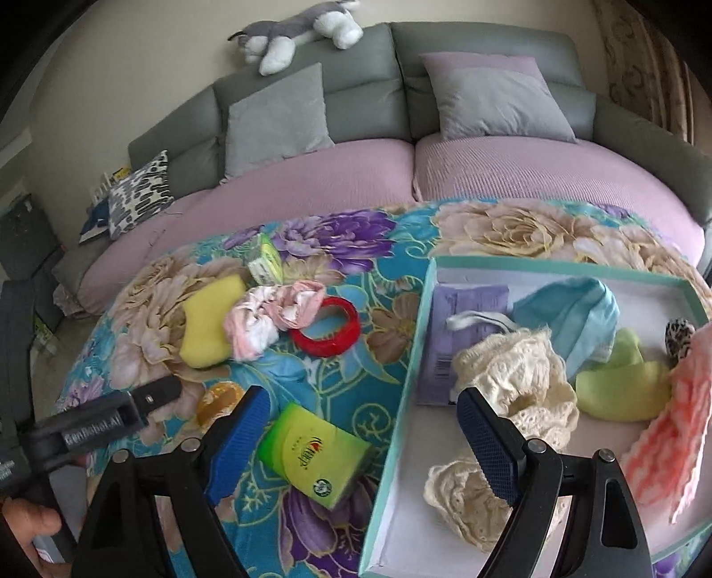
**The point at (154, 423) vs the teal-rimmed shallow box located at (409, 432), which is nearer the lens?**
the teal-rimmed shallow box located at (409, 432)

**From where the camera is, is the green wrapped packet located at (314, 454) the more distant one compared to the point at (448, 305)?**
no

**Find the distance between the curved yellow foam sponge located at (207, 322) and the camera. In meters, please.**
0.232 m

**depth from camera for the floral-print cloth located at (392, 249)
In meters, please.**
0.289 m

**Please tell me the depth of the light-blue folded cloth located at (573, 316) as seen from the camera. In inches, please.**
5.3 in

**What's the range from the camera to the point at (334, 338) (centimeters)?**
21.0 cm

